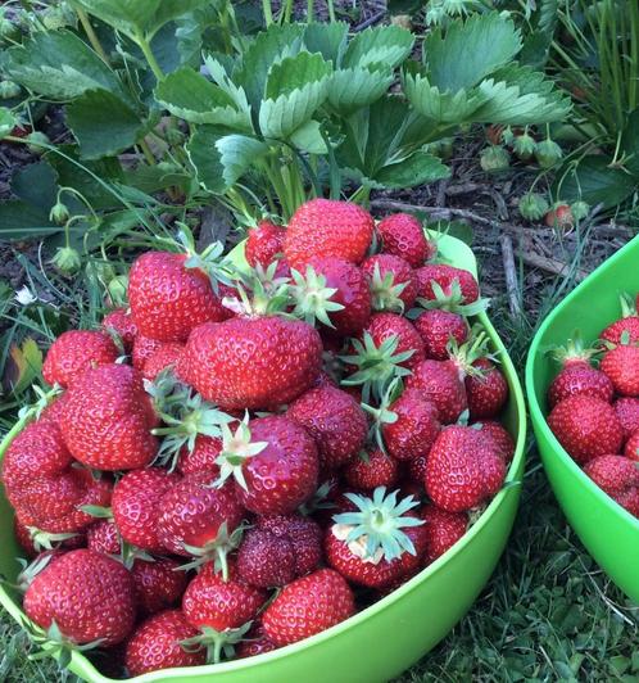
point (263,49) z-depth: 0.676 m
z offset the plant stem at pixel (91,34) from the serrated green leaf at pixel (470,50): 0.107 m
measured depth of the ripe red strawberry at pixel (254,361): 0.536 m
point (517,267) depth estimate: 0.845 m
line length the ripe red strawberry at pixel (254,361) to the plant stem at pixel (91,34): 0.358 m
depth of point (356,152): 0.731 m
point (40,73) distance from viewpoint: 0.721 m
